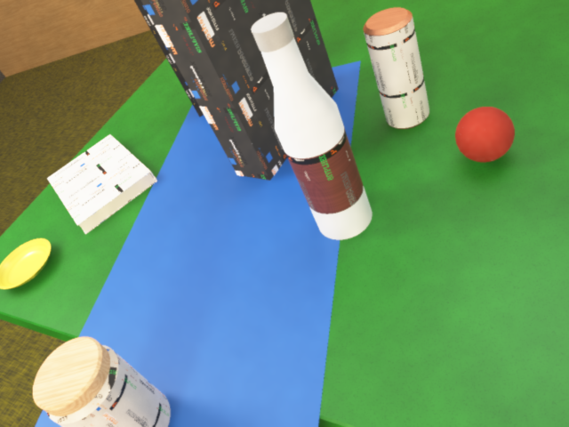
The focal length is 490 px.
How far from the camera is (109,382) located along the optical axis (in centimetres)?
37.7

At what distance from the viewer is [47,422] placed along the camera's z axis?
489mm

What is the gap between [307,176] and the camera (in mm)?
465

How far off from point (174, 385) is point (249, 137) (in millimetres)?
286

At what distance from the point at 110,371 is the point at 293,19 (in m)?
0.46

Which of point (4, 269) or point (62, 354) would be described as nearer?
point (62, 354)

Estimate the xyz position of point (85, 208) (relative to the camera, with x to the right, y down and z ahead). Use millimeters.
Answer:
(-284, -7, 704)

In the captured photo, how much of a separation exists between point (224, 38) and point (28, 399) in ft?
4.90

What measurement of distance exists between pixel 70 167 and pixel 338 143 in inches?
21.26

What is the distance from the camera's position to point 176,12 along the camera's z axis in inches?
19.24

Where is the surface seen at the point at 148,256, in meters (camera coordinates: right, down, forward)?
(-0.170, 0.054, 0.613)

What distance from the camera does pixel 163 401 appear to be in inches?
17.22

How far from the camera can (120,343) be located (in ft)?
1.73

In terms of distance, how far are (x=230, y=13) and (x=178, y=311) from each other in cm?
32.4

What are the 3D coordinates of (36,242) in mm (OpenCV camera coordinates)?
(-353, 41, 701)

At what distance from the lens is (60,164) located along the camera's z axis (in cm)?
263.9

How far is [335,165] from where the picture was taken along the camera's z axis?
45.6 centimetres

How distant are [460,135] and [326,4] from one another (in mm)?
558

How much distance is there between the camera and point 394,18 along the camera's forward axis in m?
0.53
